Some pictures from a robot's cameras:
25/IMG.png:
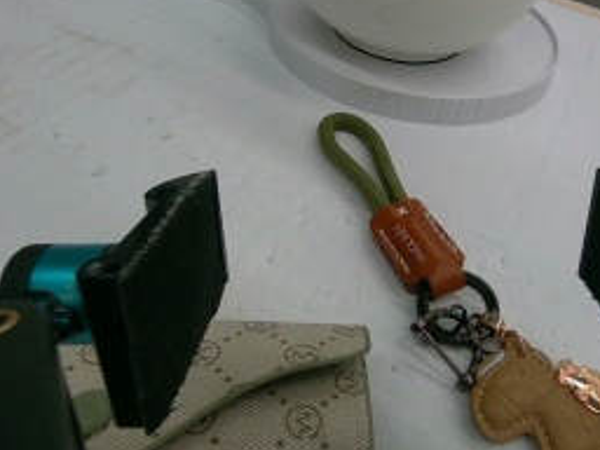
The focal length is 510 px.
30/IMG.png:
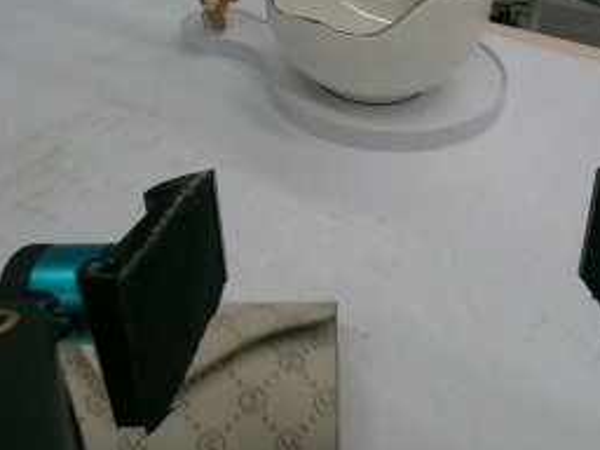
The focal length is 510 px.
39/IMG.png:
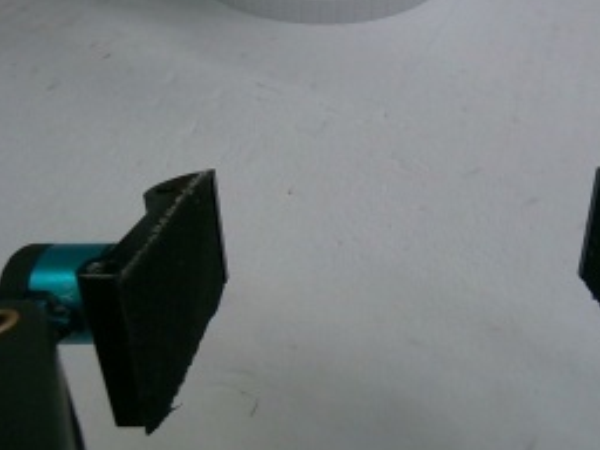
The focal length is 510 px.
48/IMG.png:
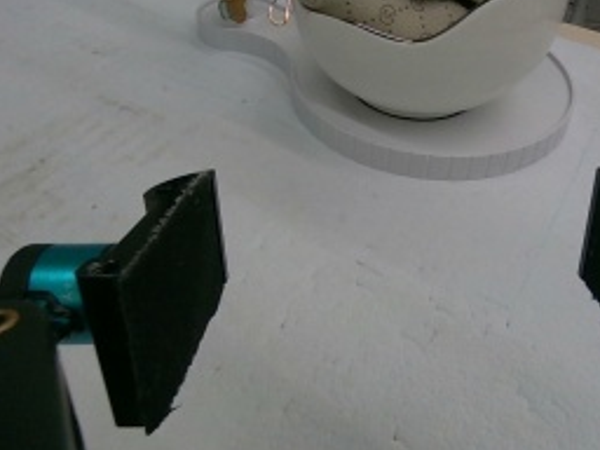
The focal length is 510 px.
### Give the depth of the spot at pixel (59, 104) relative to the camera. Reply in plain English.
It's roughly 12.1in from the lens.

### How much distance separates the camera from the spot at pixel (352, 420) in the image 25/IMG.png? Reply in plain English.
Close to 4.6in.

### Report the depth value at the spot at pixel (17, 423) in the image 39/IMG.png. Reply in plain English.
About 2.2in from the camera.

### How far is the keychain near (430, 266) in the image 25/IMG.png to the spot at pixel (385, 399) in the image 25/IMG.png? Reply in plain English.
Best guess: 1.8in.

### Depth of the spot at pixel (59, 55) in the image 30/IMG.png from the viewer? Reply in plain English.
About 16.0in.

